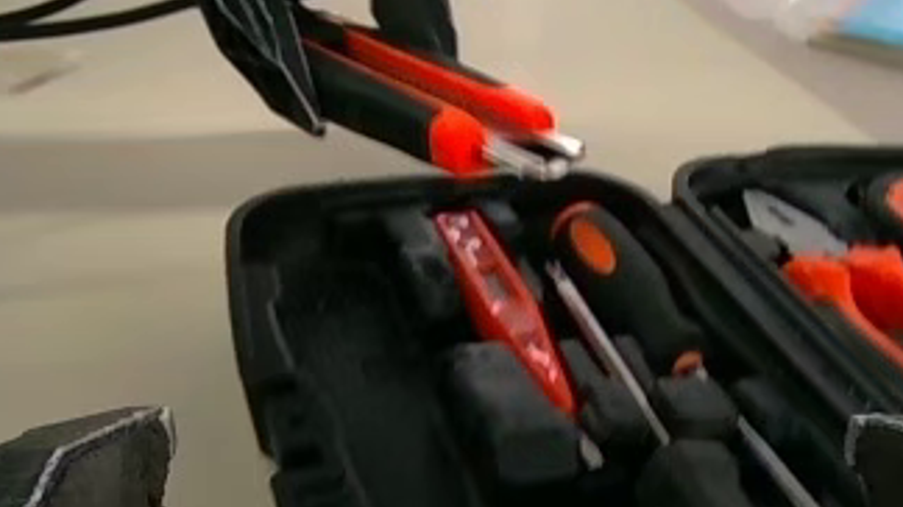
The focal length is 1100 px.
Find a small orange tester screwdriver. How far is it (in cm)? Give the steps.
Pixel: (483, 302)
Edges: (475, 331), (535, 301)
Size in pixels = √((535 - 475)² + (331 - 301)²) = 67 px
True size ≈ 1.8 cm
Depth = focal length · true size / size in pixels = 1100 · 1.8 / 67 = 29.6 cm
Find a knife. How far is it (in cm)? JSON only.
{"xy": [433, 96], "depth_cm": 32.5}
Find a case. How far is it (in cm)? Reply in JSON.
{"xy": [402, 474], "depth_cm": 26.2}
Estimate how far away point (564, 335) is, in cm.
30.4
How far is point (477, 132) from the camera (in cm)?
32.3
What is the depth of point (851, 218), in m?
0.359
